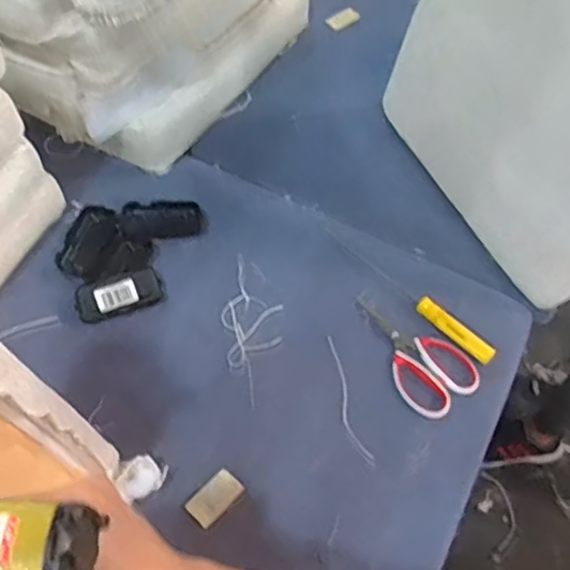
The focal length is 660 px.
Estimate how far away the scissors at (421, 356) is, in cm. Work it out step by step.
Edge pixels: (356, 300), (476, 391)
Physical size across the line of sight ≈ 19.5 cm
Size in the image = √((476 − 356)² + (391 − 300)²) = 151 px
Distance = focal length × physical size ÷ size in the image = 660 × 19.5 ÷ 151 = 85.2 cm
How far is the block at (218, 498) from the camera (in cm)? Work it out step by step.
Edge pixels: (193, 518), (235, 477)
Physical size across the line of sight ≈ 6.8 cm
Size in the image = √((235 − 193)² + (518 − 477)²) = 59 px
Distance = focal length × physical size ÷ size in the image = 660 × 6.8 ÷ 59 = 76.1 cm
